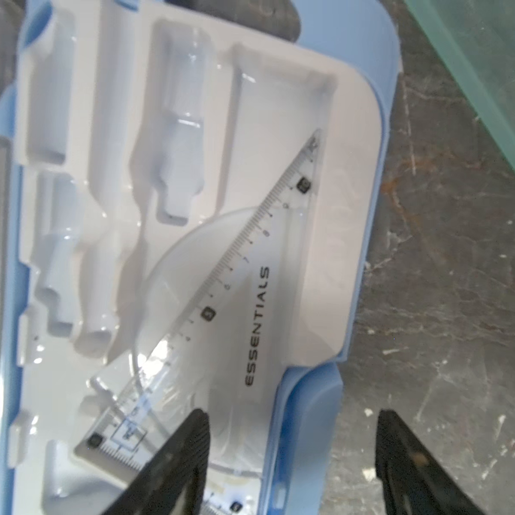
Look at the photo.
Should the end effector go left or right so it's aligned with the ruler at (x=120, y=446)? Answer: Left.
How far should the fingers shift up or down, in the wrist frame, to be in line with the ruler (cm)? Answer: 0.4 centimetres down.
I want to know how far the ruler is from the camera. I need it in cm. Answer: 9.2 centimetres.
